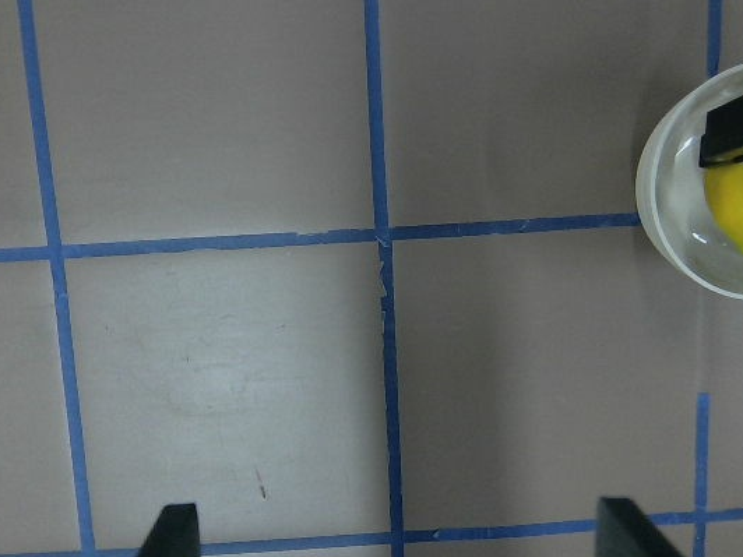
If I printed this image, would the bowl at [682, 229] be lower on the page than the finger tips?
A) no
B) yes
A

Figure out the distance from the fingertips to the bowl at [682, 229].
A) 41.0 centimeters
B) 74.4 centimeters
A

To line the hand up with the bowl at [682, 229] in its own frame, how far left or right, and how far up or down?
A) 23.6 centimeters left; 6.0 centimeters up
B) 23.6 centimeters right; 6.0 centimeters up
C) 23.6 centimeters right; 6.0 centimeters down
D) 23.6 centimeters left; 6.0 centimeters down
B

